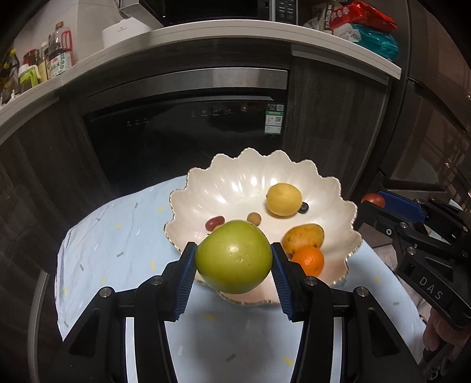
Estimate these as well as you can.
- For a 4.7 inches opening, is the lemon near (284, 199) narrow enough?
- Yes
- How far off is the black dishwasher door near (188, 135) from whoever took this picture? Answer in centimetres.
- 45.6 centimetres
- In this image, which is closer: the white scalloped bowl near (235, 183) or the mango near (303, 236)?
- The mango
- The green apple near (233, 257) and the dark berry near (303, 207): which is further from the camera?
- The dark berry
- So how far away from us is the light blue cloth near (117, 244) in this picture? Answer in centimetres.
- 27.0 centimetres
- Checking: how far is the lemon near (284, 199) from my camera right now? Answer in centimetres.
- 27.8 centimetres
